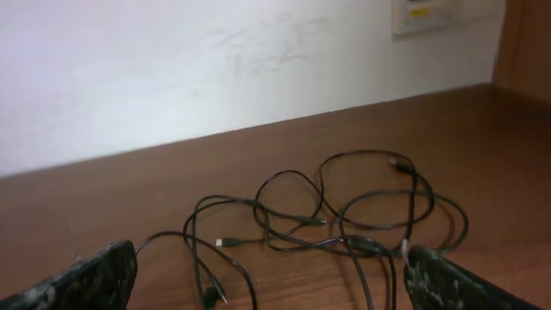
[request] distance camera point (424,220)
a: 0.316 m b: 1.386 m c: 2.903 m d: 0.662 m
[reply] a
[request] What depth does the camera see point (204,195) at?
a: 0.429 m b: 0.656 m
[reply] a
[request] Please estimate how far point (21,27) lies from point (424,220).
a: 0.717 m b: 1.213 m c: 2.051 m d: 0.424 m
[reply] a
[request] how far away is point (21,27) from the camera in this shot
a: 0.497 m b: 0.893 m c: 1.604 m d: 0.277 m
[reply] a
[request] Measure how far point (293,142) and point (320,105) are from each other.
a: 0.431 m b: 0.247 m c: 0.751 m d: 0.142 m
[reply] d
